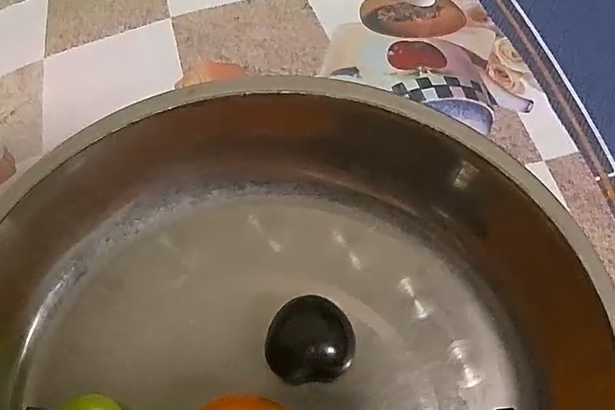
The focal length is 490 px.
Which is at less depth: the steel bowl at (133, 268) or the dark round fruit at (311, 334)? the dark round fruit
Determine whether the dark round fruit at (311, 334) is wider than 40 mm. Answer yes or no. no
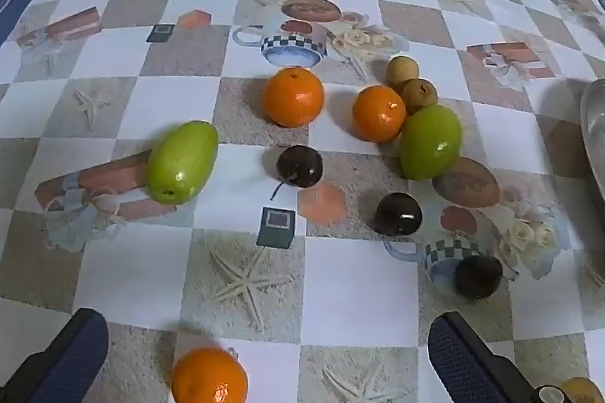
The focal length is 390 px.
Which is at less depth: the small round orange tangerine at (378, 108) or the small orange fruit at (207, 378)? the small orange fruit
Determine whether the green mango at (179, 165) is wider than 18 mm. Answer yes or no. yes
